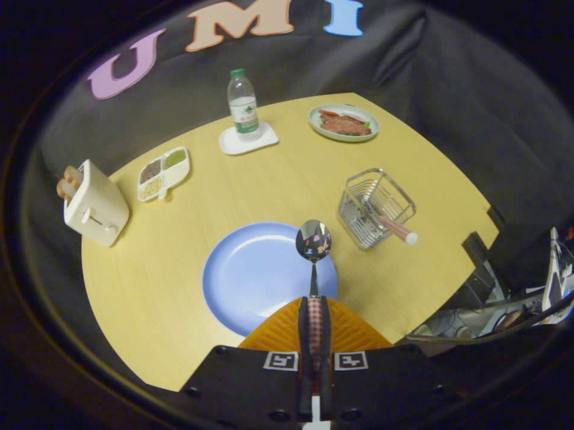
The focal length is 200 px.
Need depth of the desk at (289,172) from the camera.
0.399 metres
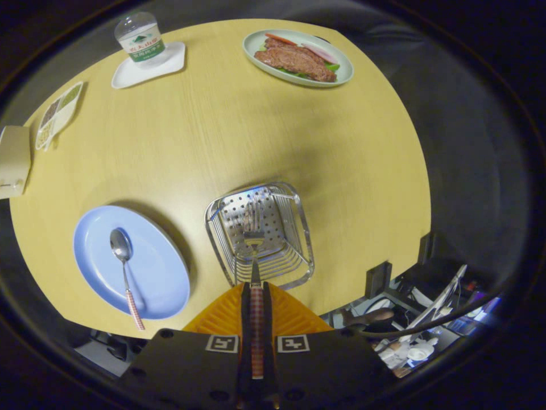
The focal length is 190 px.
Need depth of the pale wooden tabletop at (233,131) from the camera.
0.228 metres
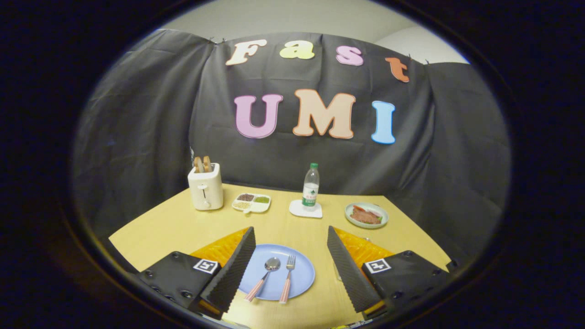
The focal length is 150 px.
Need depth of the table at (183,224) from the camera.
0.390 metres
